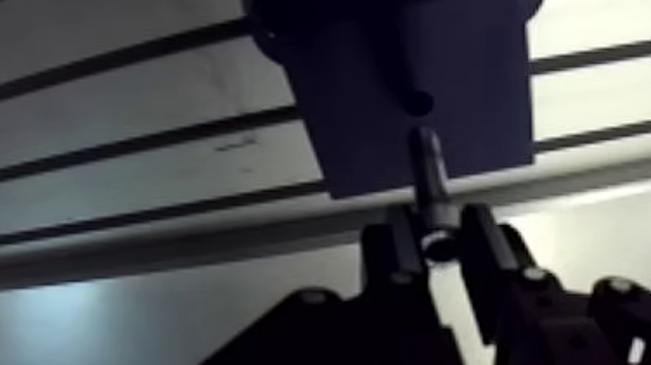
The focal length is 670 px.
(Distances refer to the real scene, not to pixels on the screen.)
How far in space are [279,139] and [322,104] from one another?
0.108 m

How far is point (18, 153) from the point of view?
0.320 meters

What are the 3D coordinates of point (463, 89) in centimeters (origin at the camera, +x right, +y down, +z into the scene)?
(4.3, -2.9, 20.4)

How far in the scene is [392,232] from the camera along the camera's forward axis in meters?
0.162

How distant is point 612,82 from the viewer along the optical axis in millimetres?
288

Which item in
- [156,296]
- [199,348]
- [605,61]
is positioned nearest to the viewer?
[605,61]

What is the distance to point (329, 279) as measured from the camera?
0.379 metres

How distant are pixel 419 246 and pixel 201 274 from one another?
0.235 m

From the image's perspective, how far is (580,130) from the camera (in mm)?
308

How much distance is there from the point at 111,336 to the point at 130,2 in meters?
0.254

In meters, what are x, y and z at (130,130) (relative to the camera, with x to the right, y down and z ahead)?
(-0.093, -0.025, 0.309)

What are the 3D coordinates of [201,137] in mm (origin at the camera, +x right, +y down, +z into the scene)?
(-59, -21, 314)

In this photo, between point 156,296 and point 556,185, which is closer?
point 556,185

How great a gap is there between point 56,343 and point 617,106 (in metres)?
0.392

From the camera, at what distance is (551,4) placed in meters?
0.258

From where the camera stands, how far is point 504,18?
7.29 inches

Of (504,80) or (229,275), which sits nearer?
(504,80)

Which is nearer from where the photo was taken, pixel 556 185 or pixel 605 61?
pixel 605 61

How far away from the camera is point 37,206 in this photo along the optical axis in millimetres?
350

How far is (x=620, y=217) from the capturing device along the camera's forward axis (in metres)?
0.341

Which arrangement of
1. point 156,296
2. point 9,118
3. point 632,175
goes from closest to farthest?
1. point 9,118
2. point 632,175
3. point 156,296

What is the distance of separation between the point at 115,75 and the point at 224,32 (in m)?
0.055

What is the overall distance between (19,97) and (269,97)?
0.398 ft
